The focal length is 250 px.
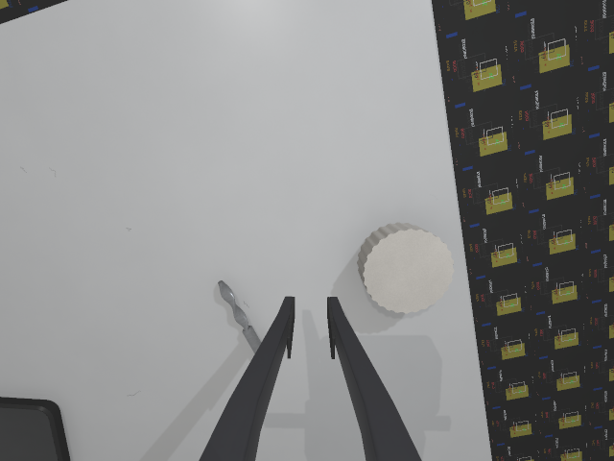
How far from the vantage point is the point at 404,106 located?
142 mm

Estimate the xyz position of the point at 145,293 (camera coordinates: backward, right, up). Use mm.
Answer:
(-171, -112, -43)

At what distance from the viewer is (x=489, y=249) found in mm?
996

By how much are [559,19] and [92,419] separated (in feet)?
4.785

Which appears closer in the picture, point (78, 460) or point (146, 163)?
point (146, 163)

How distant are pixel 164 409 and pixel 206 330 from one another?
0.263 feet

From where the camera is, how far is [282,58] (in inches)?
5.41

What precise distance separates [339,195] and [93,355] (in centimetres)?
21.4

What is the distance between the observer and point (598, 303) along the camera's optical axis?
1.038 m

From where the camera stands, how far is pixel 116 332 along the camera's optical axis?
0.585ft

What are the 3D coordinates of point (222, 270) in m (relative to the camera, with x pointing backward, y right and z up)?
(-0.166, -0.057, -0.027)

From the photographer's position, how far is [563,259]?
1.000 meters

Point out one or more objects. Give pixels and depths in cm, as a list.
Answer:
- cap (405, 267): 14.2 cm

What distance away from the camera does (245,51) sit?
137 millimetres

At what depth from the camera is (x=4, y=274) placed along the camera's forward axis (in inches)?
6.69

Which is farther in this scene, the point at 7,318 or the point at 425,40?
the point at 7,318

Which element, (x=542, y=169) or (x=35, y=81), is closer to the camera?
(x=35, y=81)

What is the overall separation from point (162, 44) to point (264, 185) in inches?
3.70
